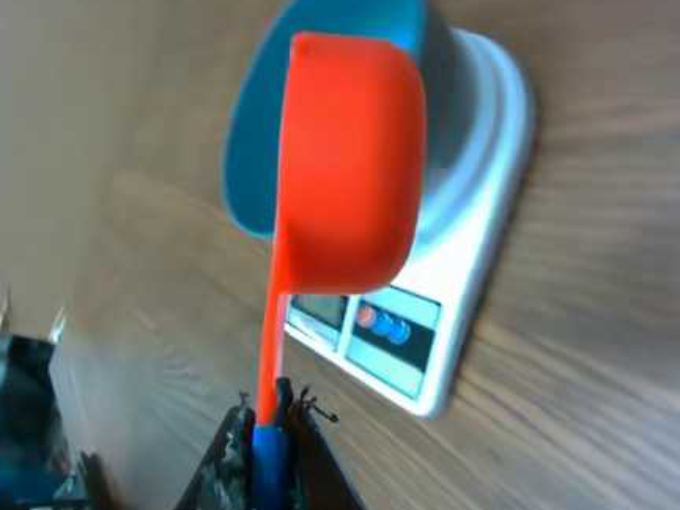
Prompt: The spot at pixel <18, 109> nearer to the lens than the spot at pixel <386, 361>? Reply YES or NO.
Response: NO

Prompt: Let me know the depth of the spot at pixel <285, 49>. (in inches) Tell me briefly.
Response: It's roughly 13.3 in from the lens.

Prompt: Tell me the distance from the viewpoint to the spot at pixel <460, 345>. (in inches) Tell me briefly.
Response: 11.0 in, roughly.

Prompt: The spot at pixel <452, 10> is less than 11 in from camera, true? Reply YES or NO.
Response: NO

